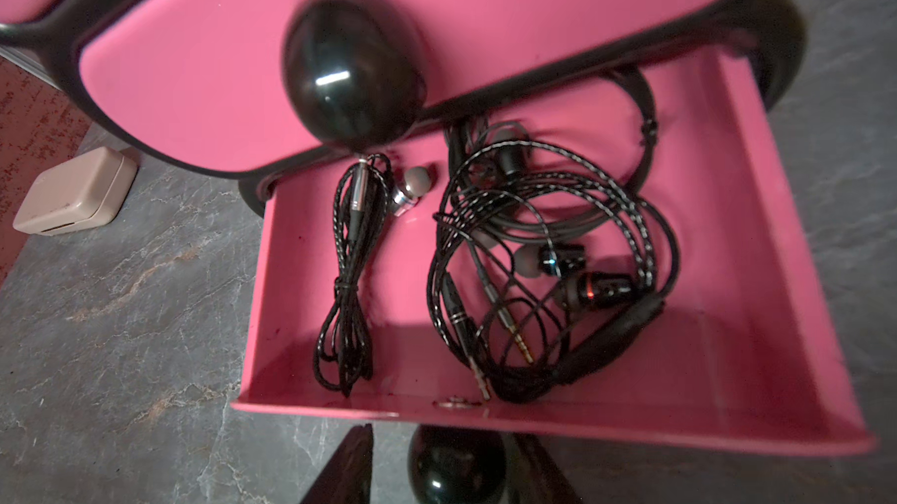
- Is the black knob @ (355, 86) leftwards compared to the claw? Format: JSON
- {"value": true}
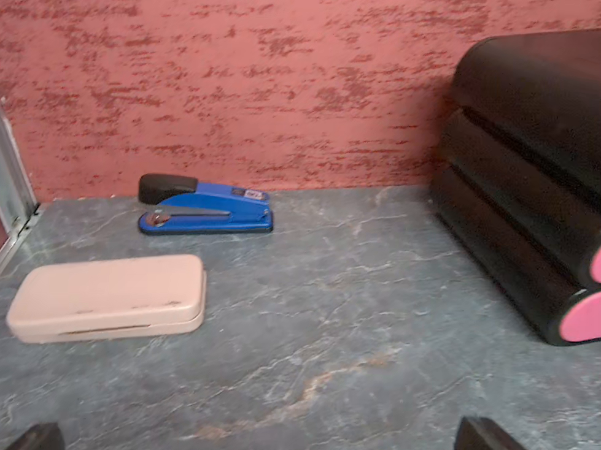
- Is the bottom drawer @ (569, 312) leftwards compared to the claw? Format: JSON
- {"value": false}
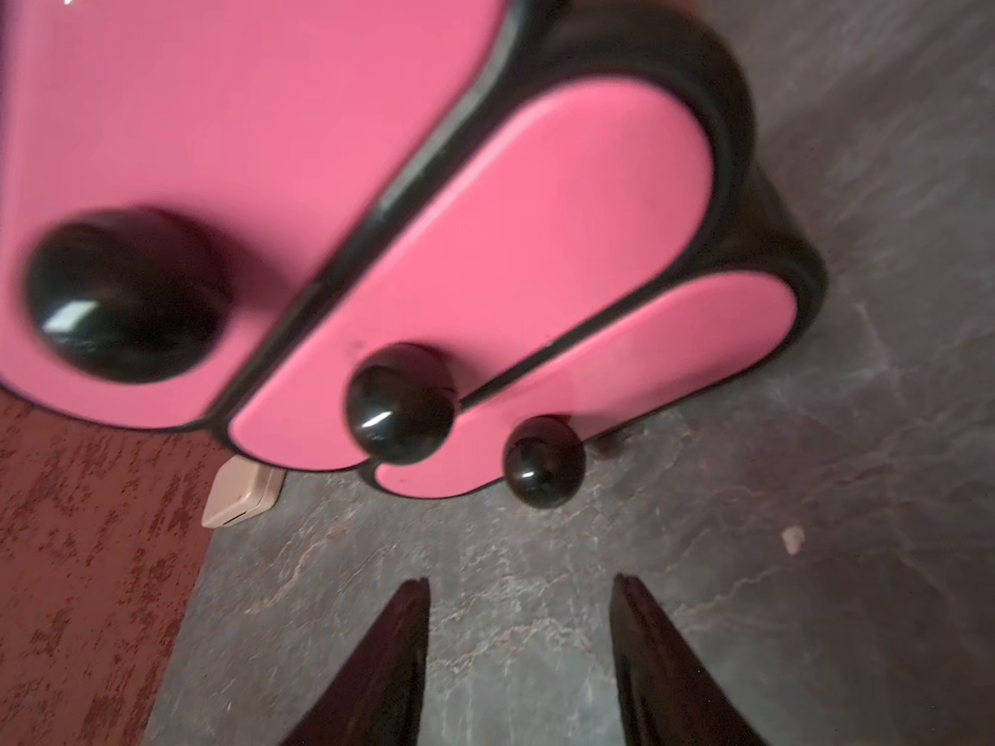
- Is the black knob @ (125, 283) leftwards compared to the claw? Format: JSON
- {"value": true}
